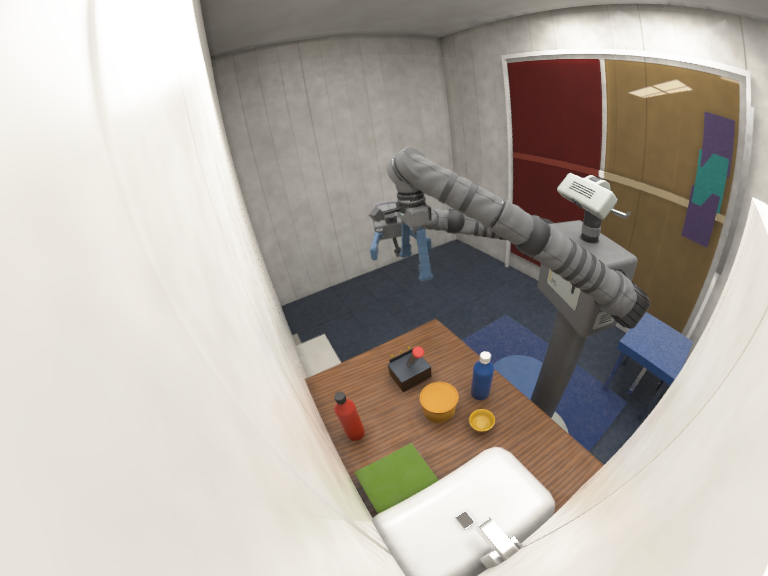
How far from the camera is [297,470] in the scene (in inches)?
7.01

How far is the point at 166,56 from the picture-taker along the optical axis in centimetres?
14.6

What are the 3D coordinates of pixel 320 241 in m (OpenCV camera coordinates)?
(-0.658, -0.482, 3.010)

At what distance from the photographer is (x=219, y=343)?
0.467ft

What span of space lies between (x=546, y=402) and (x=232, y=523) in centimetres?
143.4

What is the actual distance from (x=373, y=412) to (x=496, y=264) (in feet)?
8.909

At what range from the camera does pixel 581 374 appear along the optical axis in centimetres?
176.4

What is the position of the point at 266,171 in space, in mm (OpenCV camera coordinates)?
(-1076, -1067, 2438)

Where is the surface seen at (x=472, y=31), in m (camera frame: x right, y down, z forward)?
(0.878, -2.545, 2.085)

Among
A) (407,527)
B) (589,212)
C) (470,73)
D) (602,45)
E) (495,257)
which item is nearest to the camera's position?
(407,527)

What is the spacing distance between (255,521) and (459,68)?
353.5 cm

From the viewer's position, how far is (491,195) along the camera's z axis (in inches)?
23.24

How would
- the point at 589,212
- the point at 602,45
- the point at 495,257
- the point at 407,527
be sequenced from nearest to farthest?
the point at 407,527 → the point at 589,212 → the point at 602,45 → the point at 495,257

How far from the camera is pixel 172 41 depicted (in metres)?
0.170

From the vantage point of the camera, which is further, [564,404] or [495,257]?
[495,257]

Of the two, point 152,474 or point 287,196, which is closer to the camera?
point 152,474

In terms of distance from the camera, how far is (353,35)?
2.141 m

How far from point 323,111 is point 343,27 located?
2.764ft

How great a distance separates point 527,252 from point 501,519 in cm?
62.1

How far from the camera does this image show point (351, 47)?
2.202 metres

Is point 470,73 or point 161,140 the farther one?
point 470,73

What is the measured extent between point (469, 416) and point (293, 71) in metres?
2.882

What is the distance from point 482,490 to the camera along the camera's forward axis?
56.0cm
